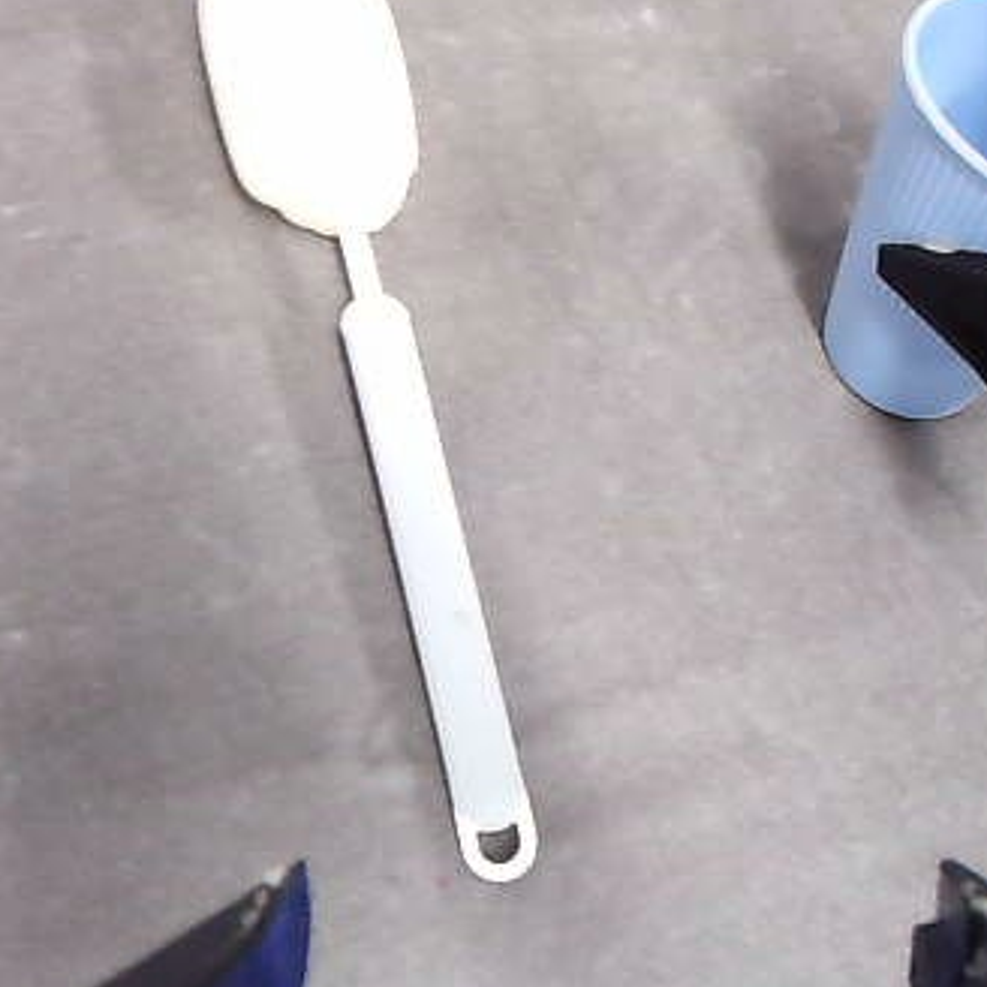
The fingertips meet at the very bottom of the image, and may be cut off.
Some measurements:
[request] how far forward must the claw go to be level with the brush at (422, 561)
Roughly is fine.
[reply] 24 cm
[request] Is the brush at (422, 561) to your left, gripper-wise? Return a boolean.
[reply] True
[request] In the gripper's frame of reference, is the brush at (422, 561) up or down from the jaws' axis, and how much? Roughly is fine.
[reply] 4 cm down
